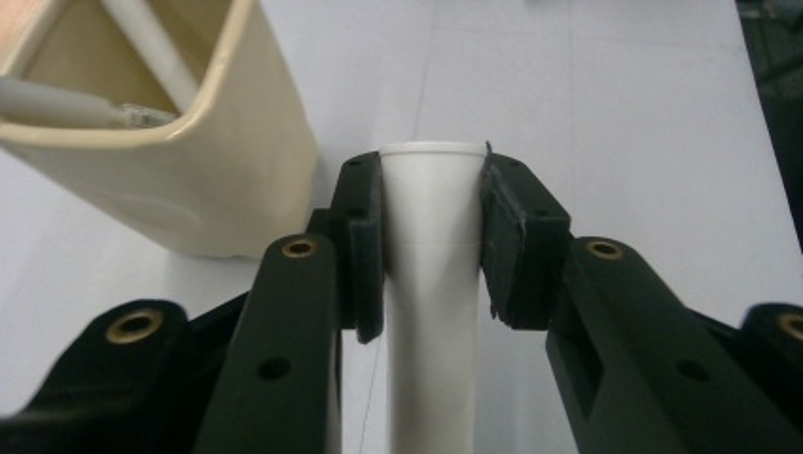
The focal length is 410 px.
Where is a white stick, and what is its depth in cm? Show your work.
Position in the image: (135, 17)
Opposite edges: (143, 57), (169, 38)
Span in pixels = sqrt((169 - 143)^2 + (57 - 38)^2) = 32 px
True span ≈ 1.3 cm
Depth = focal length * true span / span in pixels = 410 * 1.3 / 32 = 16.7 cm
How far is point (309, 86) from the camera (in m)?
0.27
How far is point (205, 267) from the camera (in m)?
0.22
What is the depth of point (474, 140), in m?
0.24
